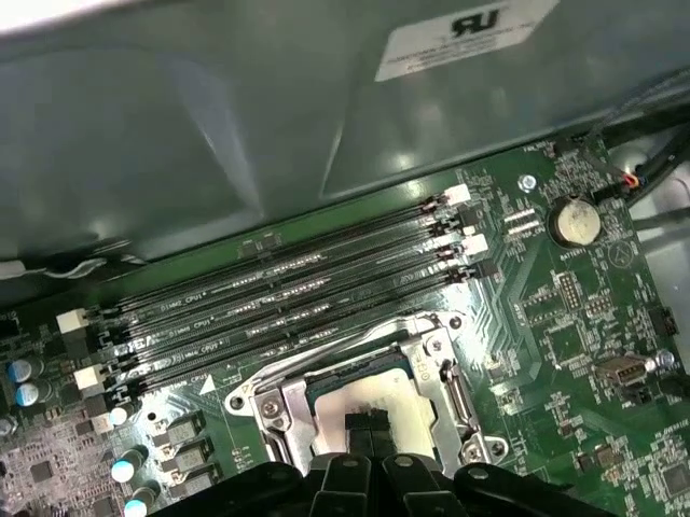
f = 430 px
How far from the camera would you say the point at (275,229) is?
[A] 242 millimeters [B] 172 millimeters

B

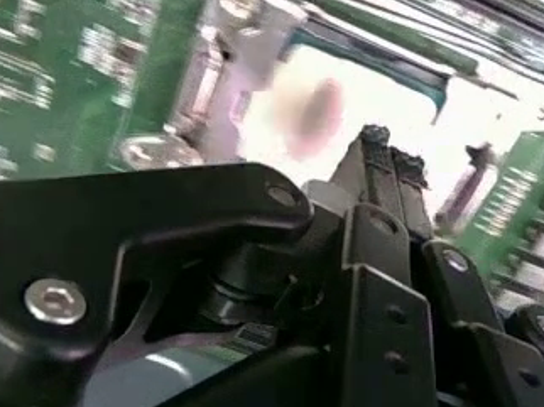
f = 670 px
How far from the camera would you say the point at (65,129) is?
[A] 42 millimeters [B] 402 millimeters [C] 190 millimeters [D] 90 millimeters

C

